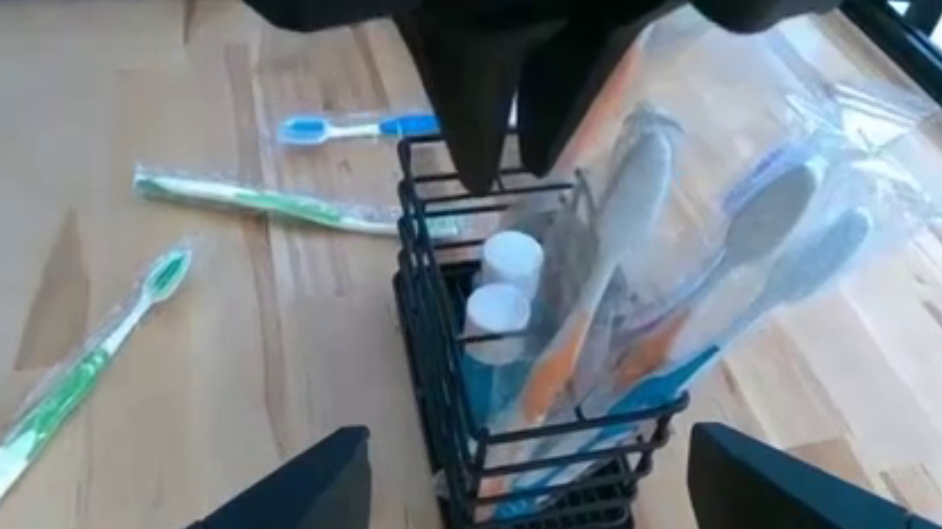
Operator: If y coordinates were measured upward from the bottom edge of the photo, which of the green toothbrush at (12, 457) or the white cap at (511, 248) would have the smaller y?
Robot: the green toothbrush
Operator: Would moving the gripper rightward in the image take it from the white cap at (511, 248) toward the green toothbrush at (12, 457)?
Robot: no
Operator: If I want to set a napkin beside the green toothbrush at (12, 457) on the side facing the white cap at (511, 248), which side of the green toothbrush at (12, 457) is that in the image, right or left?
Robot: right
